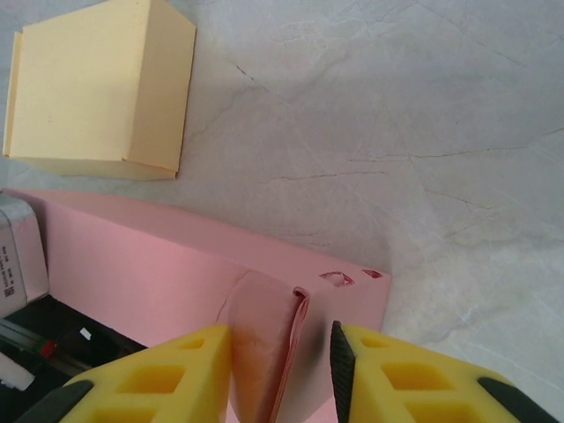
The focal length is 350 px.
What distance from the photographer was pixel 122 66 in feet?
0.679

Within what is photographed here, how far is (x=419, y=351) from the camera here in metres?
0.073

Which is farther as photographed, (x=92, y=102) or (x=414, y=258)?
(x=92, y=102)

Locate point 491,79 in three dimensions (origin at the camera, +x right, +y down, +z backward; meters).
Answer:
(0.093, -0.058, -0.149)

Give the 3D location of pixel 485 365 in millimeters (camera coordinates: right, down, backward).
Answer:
(87, 64, -144)

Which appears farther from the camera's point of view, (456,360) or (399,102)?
(399,102)

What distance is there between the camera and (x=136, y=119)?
7.89 inches

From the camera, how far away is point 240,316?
9.1cm

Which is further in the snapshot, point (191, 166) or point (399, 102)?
point (191, 166)

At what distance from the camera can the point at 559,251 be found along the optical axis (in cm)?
13.4

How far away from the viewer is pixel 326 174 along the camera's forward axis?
184 millimetres

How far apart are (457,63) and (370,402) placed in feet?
0.505

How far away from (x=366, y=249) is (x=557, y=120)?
0.094 meters

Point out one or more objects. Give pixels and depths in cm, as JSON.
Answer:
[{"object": "paper box", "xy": [151, 263], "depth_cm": 11.0}]

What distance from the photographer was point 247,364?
8.9cm

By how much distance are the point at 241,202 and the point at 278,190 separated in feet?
0.087

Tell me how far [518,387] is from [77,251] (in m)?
0.183

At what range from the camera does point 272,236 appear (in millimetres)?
197
